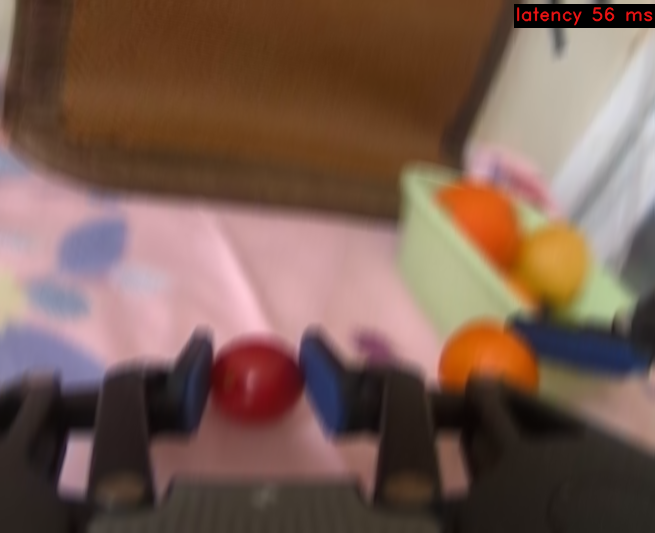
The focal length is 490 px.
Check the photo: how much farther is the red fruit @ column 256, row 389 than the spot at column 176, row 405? 1.4 in
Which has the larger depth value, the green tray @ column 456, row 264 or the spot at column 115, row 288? the green tray @ column 456, row 264
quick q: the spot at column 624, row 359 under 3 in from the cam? no
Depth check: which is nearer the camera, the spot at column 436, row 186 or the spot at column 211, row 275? the spot at column 211, row 275
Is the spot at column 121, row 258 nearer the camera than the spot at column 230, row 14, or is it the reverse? the spot at column 121, row 258
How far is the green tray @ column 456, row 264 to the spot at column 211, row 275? 4.8 in
